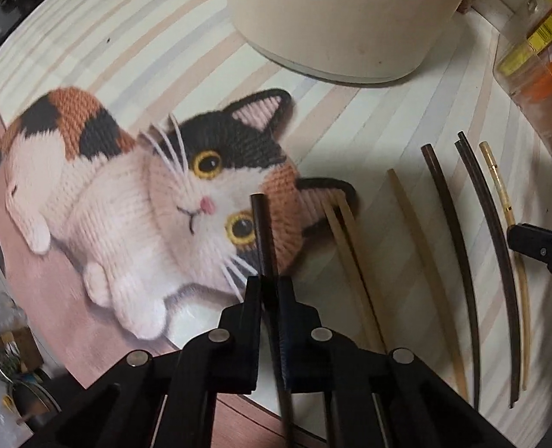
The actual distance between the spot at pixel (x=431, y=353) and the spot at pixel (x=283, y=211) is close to 5.0 inches.
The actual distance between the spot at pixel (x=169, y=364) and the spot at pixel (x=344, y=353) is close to 2.1 inches.
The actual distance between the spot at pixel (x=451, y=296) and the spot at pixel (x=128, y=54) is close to 10.9 inches.
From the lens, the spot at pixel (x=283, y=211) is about 5.3 inches away.
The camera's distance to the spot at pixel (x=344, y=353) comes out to 2.8 inches.
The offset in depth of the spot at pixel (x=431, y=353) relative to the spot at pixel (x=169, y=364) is 2.4 inches.
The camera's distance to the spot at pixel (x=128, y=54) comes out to 5.6 inches.
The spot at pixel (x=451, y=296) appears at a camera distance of 5.3 inches.
